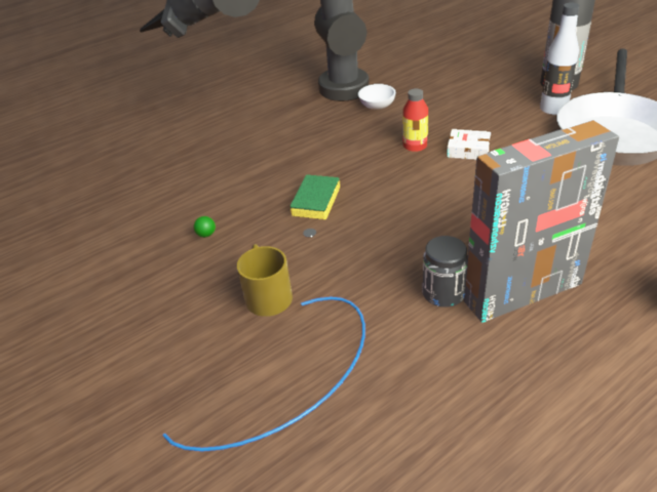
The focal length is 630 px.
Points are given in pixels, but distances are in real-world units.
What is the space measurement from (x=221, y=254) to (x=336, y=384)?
0.362 m

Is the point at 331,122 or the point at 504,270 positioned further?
the point at 331,122

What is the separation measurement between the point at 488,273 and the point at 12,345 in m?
0.744

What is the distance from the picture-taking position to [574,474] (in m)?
0.766

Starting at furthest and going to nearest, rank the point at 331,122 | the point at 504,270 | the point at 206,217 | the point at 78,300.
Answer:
the point at 331,122
the point at 206,217
the point at 78,300
the point at 504,270

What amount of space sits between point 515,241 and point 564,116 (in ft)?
1.928

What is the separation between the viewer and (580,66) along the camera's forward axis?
1.449m

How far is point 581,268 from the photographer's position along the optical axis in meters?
0.977

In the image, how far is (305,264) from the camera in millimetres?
1090

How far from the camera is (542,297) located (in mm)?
983

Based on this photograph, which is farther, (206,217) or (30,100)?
(30,100)

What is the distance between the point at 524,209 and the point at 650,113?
68.7cm

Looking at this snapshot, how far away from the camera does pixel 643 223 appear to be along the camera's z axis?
1102 millimetres

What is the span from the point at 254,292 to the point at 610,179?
72.3 cm

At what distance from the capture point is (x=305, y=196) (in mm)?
1201

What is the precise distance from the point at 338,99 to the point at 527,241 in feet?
2.527

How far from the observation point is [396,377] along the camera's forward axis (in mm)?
894

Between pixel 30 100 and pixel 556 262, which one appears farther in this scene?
pixel 30 100

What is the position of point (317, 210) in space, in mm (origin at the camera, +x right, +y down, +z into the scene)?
(-20, -66, 1170)

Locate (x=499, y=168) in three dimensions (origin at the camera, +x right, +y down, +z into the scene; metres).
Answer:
(0.215, -0.097, 0.792)

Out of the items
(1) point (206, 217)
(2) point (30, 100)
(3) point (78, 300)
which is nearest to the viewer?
(3) point (78, 300)

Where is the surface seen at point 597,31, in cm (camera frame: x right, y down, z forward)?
(73.4, -58.6, 171.5)

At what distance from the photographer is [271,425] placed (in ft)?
2.789
